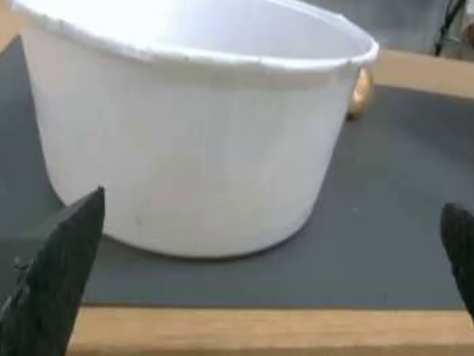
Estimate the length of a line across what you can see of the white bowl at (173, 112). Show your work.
Physical span: about 17.6 cm
Endpoints: (31, 82), (334, 146)
Span in pixels = sqrt((334 - 31)^2 + (146 - 82)^2) = 310 px
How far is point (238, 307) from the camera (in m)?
0.246
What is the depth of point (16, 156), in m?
0.312
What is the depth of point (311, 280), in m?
0.271
